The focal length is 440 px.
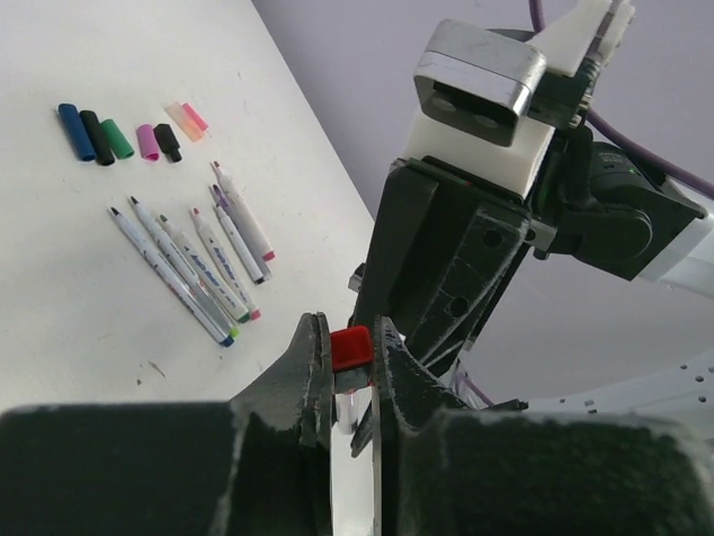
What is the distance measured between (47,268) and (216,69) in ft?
1.164

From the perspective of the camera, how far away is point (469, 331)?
0.215 metres

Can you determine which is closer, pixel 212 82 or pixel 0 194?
pixel 0 194

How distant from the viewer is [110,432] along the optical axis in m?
0.033

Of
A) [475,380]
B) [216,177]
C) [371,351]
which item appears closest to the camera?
[371,351]

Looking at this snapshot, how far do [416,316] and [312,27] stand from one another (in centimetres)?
67.8

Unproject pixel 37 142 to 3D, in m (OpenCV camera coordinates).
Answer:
(-0.217, -0.085, 0.297)

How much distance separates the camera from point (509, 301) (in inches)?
28.83

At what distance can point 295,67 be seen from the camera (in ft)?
2.464

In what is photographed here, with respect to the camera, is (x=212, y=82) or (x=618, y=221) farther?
(x=212, y=82)

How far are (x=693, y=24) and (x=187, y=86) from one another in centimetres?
60.5

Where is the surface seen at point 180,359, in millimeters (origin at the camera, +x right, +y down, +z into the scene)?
(-127, 66, 317)

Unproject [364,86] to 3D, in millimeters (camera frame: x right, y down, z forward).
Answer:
(12, -296, 719)

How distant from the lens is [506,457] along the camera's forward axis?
3.2 centimetres

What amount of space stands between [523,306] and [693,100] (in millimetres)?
358

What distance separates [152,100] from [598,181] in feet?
1.247

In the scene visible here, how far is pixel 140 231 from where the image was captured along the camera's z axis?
32.6 centimetres

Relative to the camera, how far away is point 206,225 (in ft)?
1.274

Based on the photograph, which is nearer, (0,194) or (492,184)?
(492,184)

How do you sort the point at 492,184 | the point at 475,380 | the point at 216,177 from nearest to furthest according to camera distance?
1. the point at 492,184
2. the point at 216,177
3. the point at 475,380

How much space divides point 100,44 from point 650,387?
22.92 inches

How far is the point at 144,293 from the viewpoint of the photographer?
0.316 m

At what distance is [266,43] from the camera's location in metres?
0.684
